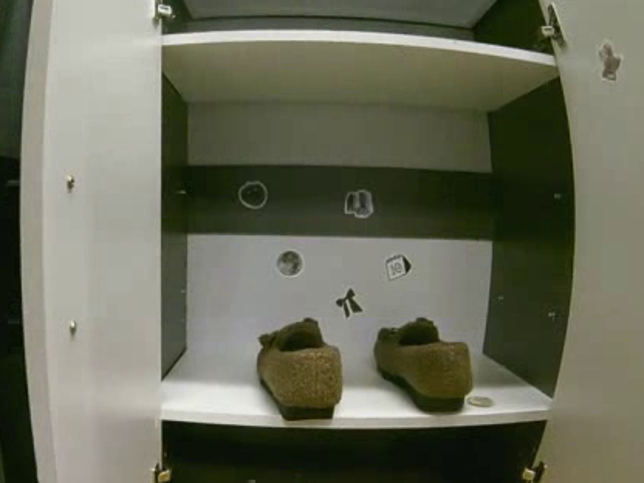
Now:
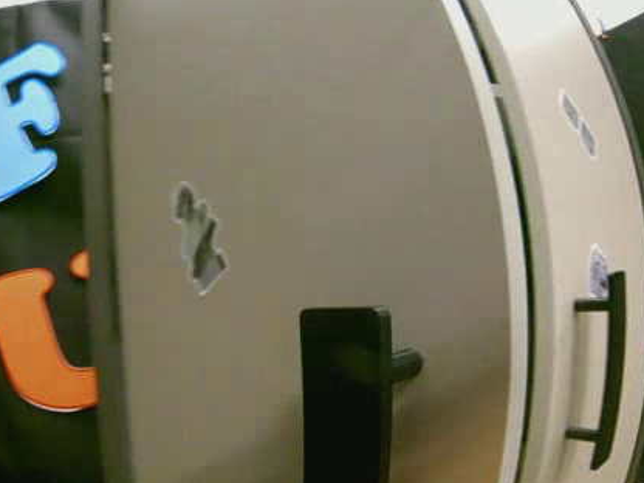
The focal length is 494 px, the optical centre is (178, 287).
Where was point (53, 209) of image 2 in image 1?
hidden
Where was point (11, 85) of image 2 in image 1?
hidden
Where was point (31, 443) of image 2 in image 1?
hidden
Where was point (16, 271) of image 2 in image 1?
hidden
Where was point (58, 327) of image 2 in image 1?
hidden
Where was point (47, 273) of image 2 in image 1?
hidden
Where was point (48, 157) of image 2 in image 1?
hidden
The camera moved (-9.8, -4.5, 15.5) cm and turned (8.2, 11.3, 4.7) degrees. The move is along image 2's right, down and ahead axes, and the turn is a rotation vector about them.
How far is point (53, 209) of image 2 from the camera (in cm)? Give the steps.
Same point in image 1: hidden, so can't triangulate
Estimated depth ≈ 86.6 cm
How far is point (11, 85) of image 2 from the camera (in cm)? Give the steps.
Same point in image 1: hidden, so can't triangulate
Estimated depth ≈ 85.4 cm
